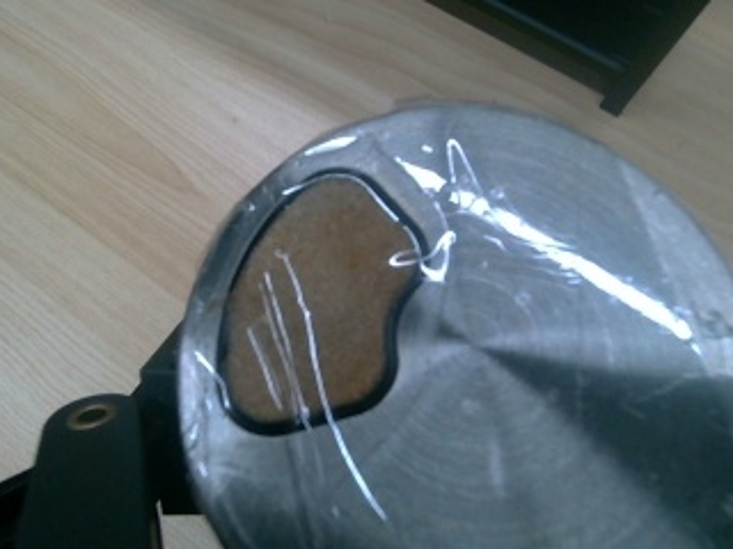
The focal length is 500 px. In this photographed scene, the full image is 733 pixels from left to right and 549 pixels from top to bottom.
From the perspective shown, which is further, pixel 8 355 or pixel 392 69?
pixel 392 69

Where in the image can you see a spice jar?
[475, 332]

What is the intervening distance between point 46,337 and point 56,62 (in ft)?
0.419

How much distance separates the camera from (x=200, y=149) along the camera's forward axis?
207 millimetres

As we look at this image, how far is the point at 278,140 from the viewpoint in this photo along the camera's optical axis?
21.2cm

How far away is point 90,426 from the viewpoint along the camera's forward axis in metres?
0.068

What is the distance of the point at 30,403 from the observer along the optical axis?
0.164 m

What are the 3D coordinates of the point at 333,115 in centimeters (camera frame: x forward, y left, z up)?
(21.9, 1.5, 7.0)

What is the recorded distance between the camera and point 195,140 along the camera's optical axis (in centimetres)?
20.9

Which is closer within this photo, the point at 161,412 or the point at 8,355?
the point at 161,412

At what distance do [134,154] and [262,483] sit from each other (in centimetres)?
18.0

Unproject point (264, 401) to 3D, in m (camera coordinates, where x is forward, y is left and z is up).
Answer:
(0.068, 0.014, -0.017)

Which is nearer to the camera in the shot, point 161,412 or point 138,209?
point 161,412

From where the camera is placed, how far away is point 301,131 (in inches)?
8.46

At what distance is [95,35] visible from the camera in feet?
0.743

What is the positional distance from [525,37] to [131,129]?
7.32 inches

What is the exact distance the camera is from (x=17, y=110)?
0.207 meters

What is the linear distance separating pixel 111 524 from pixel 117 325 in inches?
5.46
